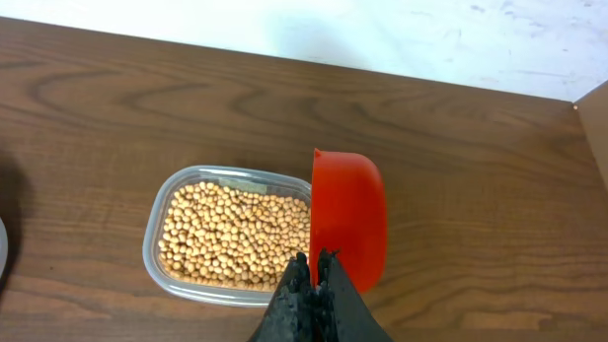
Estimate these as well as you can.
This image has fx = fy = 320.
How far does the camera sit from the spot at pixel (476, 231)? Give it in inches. Roughly 16.1 in.
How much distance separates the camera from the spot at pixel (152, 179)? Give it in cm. Roughly 36.3 cm.
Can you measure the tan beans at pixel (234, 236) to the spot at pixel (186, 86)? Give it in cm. Roughly 23.0 cm.
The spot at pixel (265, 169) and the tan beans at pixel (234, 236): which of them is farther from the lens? The spot at pixel (265, 169).
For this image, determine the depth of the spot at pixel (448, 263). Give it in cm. Roughly 38.4 cm.
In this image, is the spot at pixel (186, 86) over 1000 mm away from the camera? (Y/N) N.
